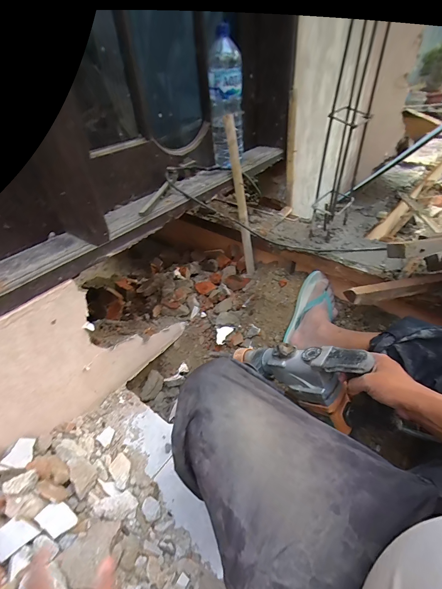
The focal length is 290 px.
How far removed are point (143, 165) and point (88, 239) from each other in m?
0.263

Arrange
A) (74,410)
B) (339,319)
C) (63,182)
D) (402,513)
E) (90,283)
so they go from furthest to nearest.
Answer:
(90,283)
(339,319)
(74,410)
(63,182)
(402,513)

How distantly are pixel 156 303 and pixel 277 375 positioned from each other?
443 mm

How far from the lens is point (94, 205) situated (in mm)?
543

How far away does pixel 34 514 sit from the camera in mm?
489

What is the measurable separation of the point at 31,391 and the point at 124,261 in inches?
32.17

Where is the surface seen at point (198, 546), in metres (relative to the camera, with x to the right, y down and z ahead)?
(-0.039, 0.445, 0.512)

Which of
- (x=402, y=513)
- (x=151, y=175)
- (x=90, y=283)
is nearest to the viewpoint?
(x=402, y=513)

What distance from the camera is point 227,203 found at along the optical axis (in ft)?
3.855

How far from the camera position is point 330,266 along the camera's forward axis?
0.840 meters

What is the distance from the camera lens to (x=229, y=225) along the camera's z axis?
1018mm

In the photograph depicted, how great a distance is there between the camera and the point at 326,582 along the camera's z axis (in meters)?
0.313

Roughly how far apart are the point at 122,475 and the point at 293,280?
2.257 ft

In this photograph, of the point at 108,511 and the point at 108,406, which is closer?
the point at 108,511

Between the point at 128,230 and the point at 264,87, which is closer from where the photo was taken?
the point at 128,230

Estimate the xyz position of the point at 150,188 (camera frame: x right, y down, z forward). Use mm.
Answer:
(-195, -293, 800)

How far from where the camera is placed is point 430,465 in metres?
0.419

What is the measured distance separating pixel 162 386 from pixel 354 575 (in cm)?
63.2

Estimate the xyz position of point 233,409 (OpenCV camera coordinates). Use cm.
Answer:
(1.8, 16.1, 40.4)

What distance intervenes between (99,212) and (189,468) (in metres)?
0.471

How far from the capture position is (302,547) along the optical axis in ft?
1.079

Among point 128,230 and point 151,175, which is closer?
point 128,230

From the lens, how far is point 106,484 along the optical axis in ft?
1.896
